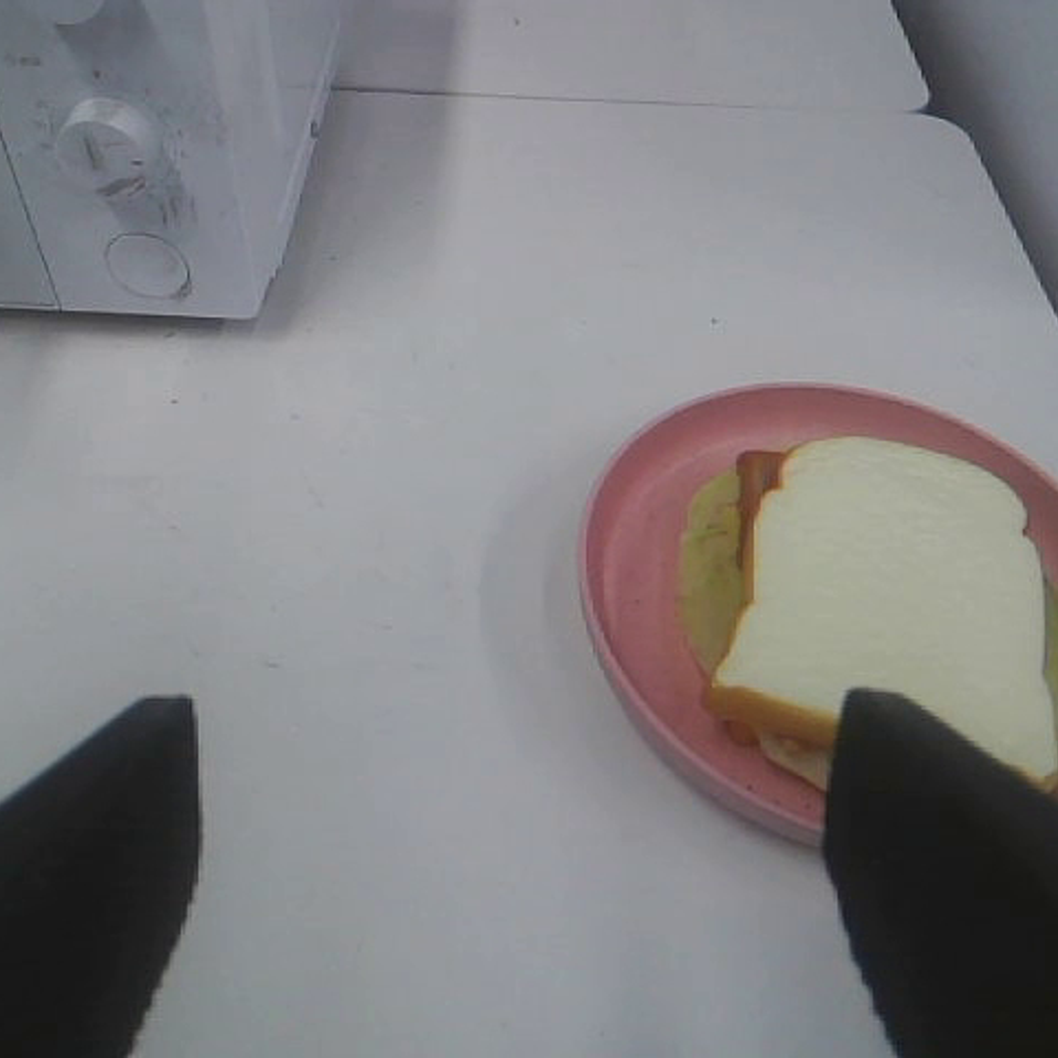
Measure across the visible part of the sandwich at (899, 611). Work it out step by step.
True span ≈ 10.6 cm
Opposite edges: (742, 615), (1046, 609)
Span in the image = √((1046 - 742)² + (615 - 609)²) = 304 px
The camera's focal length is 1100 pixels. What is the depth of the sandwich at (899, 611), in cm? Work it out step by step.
Distance = focal length · true span / span in the image = 1100 · 10.6 / 304 = 38.4 cm
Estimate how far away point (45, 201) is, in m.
0.475
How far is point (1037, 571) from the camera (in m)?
0.395
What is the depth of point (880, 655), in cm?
37.0
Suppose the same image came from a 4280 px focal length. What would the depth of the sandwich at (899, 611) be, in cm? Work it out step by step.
Distance = focal length · true span / span in the image = 4280 · 10.6 / 304 = 149.2 cm
